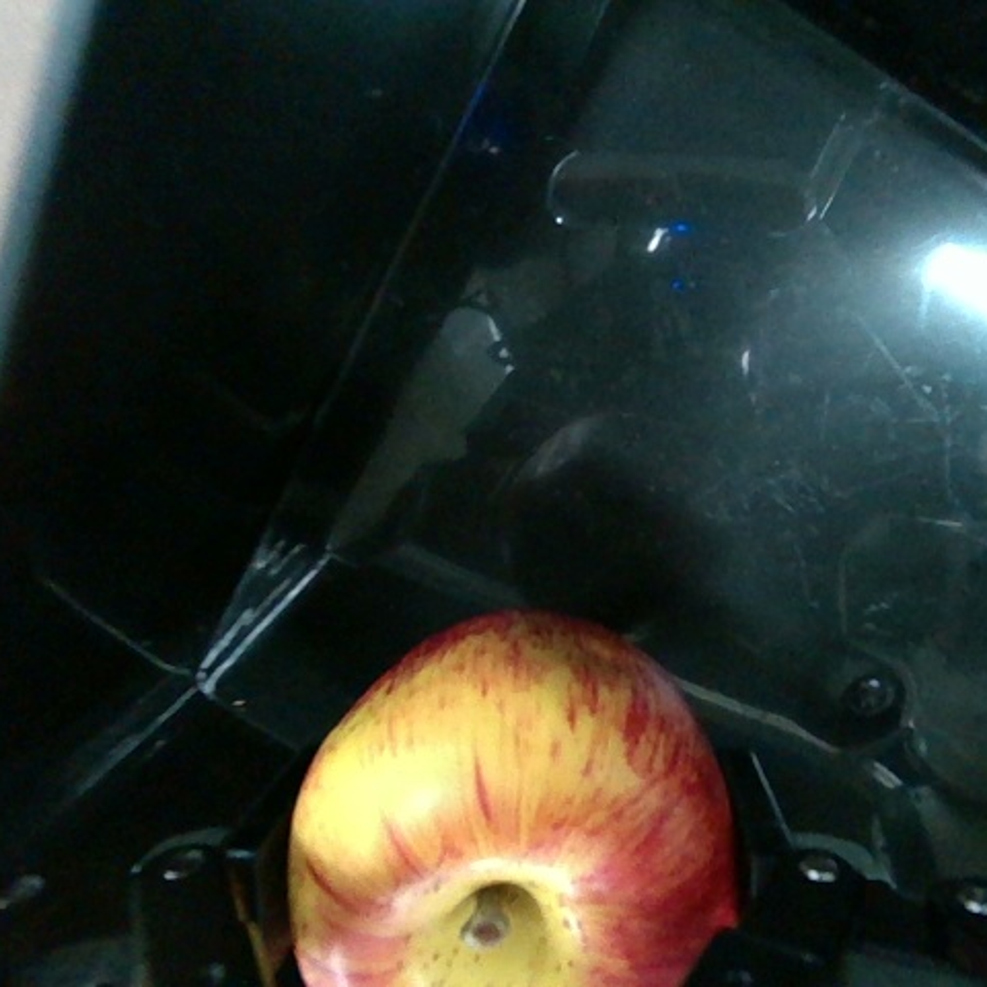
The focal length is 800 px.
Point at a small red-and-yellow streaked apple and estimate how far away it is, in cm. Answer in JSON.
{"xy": [513, 813], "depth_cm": 11.0}
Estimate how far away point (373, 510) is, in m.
0.198
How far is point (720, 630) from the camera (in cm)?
19.6
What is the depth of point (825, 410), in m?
0.173
